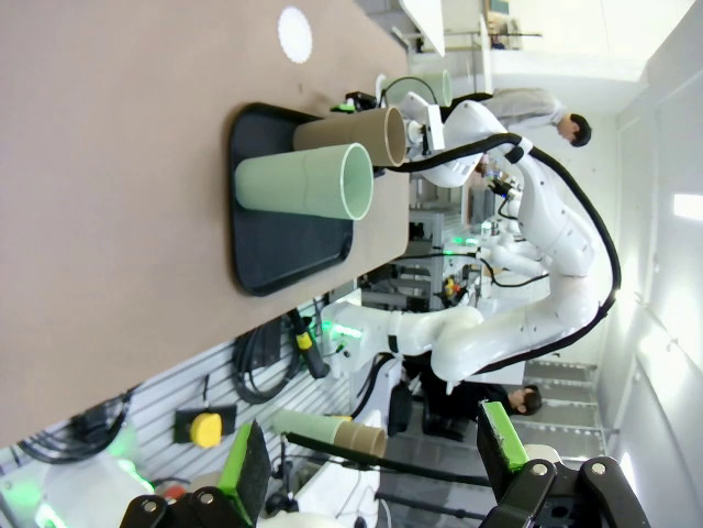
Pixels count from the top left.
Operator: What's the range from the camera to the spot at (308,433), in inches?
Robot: 32.5 in or so.
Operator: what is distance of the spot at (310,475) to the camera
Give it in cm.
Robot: I'd say 97.7 cm.
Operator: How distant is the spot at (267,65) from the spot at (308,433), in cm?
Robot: 72.0 cm
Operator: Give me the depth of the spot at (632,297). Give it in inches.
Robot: Roughly 145.7 in.
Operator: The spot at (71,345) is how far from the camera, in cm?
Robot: 29.8 cm.
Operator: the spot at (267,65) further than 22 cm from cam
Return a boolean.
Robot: true
